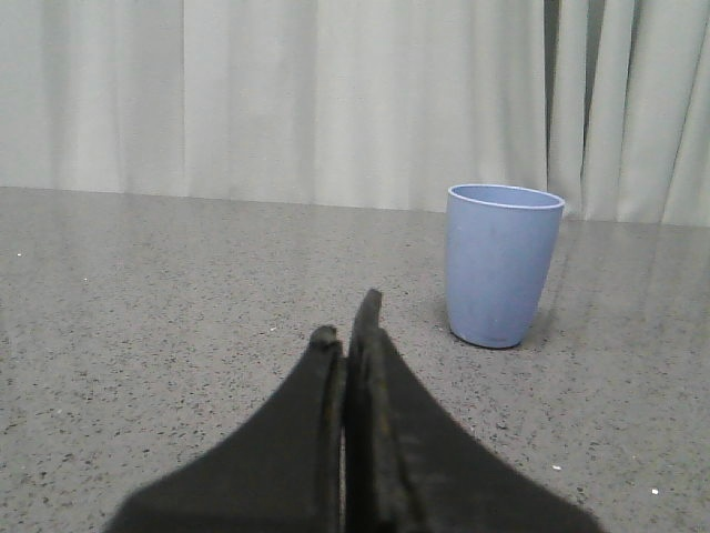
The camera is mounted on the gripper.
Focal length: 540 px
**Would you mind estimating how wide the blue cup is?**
6.6 cm.

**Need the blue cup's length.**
12.0 cm.

